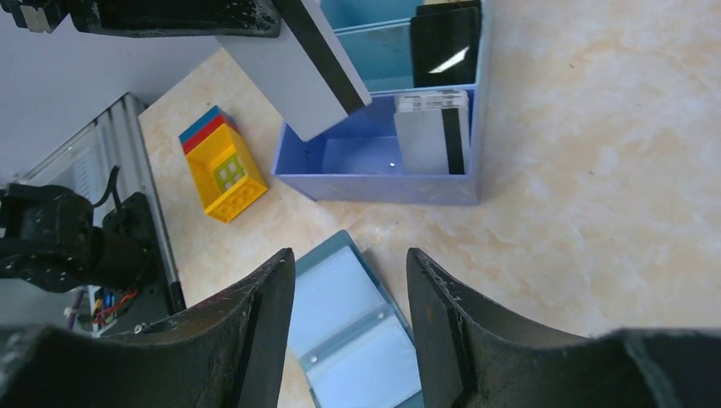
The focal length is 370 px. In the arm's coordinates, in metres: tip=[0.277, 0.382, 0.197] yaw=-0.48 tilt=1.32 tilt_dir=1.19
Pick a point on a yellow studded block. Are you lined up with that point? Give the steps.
Yellow studded block: pixel (226, 199)
Spot straight below the gripper: (431, 317)
Offset right in the picture ≈ -0.199 m
Offset up in the picture ≈ 0.125 m
Picture right, in the arm's axes = (cos(yaw), sin(yaw)) = (cos(-0.48), sin(-0.48)) = (0.887, -0.462)
Picture up, in the arm's axes = (-sin(yaw), cos(yaw)) = (0.462, 0.887)
Move = offset right × picture right + offset up × picture up = -0.199 × (0.887, -0.462) + 0.125 × (0.462, 0.887) = (-0.119, 0.203) m
Target = tip + move = (0.277, 0.382) + (-0.119, 0.203) = (0.158, 0.585) m
Length of the move = √((-0.119)² + 0.203²) = 0.235 m
Lined up (within 0.02 m)? 0.235 ≥ 0.02, so no
